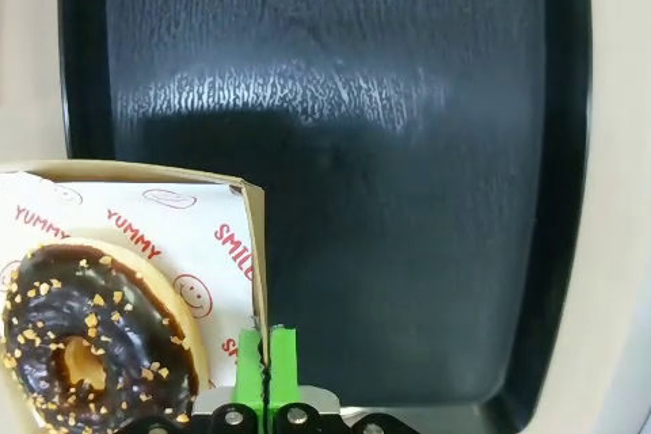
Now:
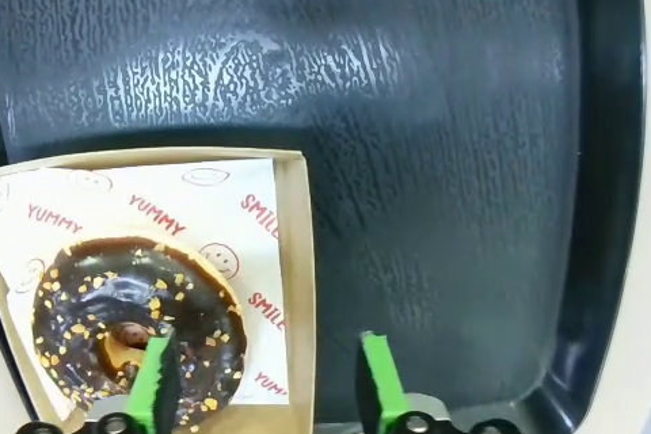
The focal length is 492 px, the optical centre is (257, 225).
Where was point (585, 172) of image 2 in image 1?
[537, 234]
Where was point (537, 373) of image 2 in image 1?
[495, 383]
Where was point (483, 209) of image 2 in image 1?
[459, 255]
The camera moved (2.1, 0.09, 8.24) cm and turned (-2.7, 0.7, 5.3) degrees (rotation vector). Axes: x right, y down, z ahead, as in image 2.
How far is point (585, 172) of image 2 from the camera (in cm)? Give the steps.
In image 1: (537, 234)
Lens distortion: too large to triangulate
Depth by eye ≈ 17.8 cm
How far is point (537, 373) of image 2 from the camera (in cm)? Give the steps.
In image 1: (495, 383)
Lens distortion: too large to triangulate
Depth by eye ≈ 21.8 cm
